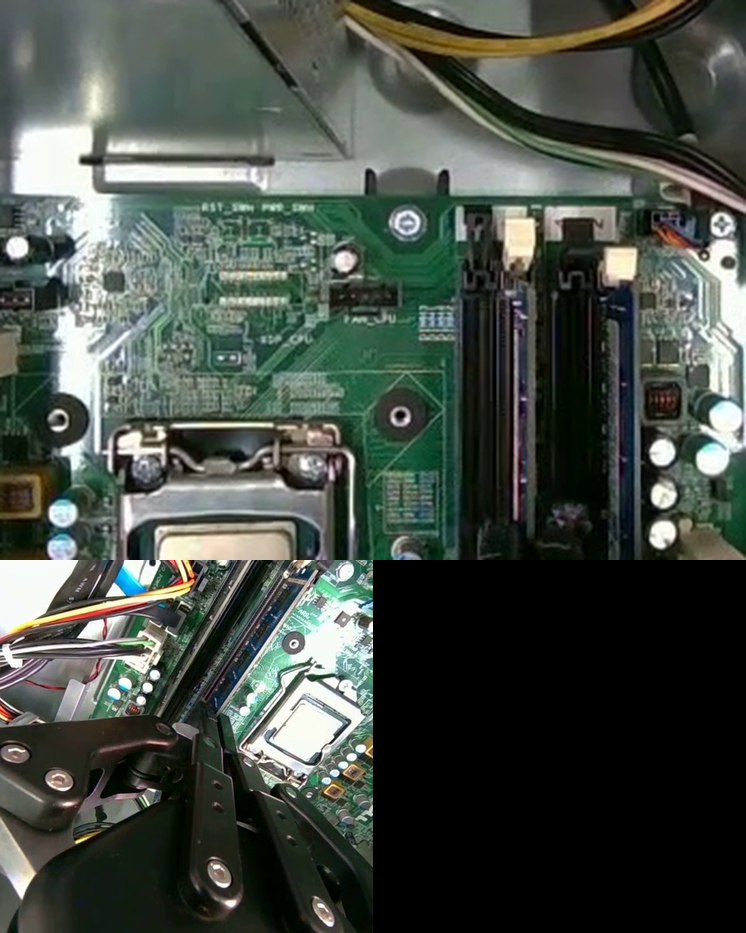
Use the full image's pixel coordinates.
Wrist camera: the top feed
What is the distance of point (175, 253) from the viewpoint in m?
0.197

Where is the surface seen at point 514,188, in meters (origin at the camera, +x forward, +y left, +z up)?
(0.201, -0.034, 0.022)

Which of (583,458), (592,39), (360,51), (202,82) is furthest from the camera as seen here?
(360,51)

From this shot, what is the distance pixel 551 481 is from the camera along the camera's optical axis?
185mm

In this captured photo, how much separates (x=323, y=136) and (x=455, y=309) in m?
0.055

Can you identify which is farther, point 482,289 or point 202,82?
point 482,289

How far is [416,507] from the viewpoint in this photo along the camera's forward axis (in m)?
0.196

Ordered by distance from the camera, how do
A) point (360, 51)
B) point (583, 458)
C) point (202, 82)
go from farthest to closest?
point (360, 51) > point (583, 458) > point (202, 82)

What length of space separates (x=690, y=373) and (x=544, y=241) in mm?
45

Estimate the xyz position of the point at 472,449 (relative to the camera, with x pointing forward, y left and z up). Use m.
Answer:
(0.191, -0.022, -0.037)

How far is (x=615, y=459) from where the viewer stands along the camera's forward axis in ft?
0.575

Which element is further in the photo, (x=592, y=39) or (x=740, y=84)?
(x=740, y=84)

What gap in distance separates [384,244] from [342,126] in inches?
1.24

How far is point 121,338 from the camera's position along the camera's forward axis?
0.198m

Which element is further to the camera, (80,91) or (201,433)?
(201,433)

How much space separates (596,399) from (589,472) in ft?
0.050

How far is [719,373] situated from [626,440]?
33mm

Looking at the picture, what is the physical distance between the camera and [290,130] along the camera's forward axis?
0.153 metres

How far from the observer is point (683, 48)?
0.199 meters

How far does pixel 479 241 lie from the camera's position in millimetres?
191

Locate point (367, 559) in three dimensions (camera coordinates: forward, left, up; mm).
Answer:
(197, 1, -62)

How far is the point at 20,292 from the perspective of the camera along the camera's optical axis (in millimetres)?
197

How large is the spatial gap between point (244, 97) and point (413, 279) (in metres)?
0.084
